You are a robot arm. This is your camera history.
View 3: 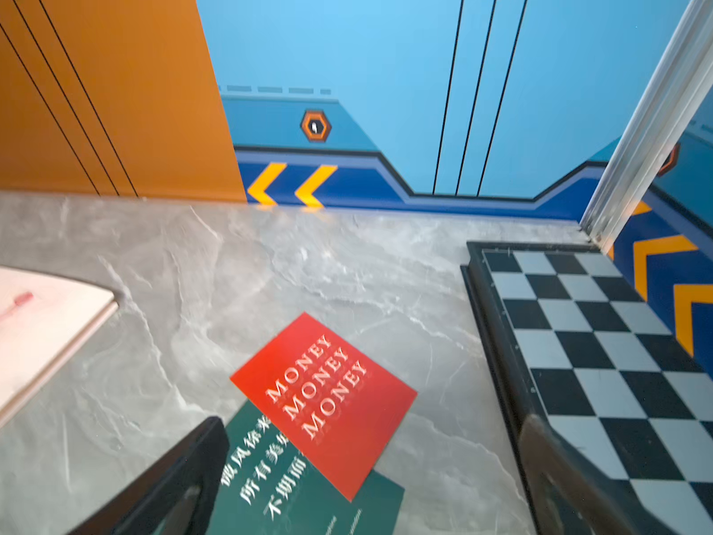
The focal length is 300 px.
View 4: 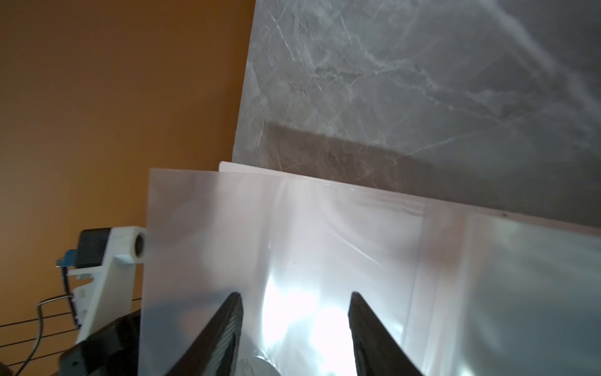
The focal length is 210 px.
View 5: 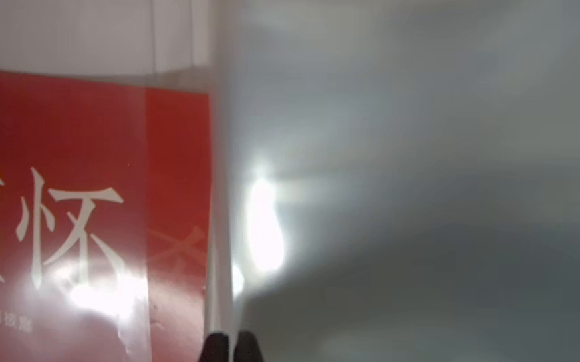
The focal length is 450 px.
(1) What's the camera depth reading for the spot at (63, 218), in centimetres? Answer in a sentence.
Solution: The spot at (63, 218) has a depth from the camera of 11.6 cm.
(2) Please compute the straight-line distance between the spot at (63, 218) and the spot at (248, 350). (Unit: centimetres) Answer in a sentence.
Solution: The straight-line distance between the spot at (63, 218) and the spot at (248, 350) is 6.1 cm.
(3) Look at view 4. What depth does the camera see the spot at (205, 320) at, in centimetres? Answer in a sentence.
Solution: The spot at (205, 320) lies at roughly 19.3 cm from the camera.
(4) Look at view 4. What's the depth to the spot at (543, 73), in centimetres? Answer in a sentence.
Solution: Judging by eye, the spot at (543, 73) is 8.9 cm from the camera.
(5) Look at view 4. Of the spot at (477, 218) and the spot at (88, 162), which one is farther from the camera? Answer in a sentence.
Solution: When the spot at (88, 162) and the spot at (477, 218) are compared by camera distance, the farther is the spot at (88, 162).
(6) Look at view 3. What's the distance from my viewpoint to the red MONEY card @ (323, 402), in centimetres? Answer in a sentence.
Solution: The red MONEY card @ (323, 402) appears at a camera distance of 26.0 cm.
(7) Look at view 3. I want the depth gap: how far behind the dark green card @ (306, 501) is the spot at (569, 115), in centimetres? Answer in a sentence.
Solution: The distance from the camera to the spot at (569, 115) minus the distance to the dark green card @ (306, 501) comes out to 18.4 cm.
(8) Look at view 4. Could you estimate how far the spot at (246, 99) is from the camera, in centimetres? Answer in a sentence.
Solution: The spot at (246, 99) appears at a camera distance of 36.3 cm.
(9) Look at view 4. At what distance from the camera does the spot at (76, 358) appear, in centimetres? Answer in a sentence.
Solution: The depth at the spot at (76, 358) is 13.2 cm.
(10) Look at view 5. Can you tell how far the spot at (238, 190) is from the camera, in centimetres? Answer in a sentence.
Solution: The distance between the lens and the spot at (238, 190) is 10.8 cm.
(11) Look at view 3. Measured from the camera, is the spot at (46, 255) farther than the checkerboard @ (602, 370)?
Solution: Yes.
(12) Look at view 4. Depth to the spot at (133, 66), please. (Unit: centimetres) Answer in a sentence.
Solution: The distance between the lens and the spot at (133, 66) is 32.9 cm.
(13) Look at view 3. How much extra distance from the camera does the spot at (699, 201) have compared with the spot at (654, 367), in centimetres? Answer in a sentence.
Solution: From the viewpoint, the spot at (699, 201) is farther than the spot at (654, 367) by approximately 9.1 cm.
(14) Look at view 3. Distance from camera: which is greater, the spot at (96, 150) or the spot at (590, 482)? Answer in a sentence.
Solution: Ranking the spot at (96, 150) and the spot at (590, 482) by depth, the farther comes out as the spot at (96, 150).
